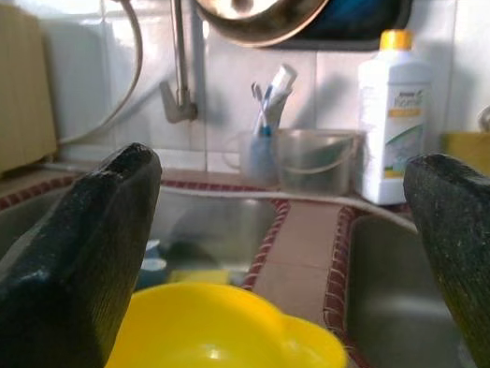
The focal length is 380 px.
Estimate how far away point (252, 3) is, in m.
0.510
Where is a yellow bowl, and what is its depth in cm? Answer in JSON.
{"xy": [267, 338], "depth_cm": 20.1}
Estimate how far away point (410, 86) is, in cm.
46.6
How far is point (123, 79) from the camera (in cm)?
67.8
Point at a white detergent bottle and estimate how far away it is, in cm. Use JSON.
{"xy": [395, 79], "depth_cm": 46.0}
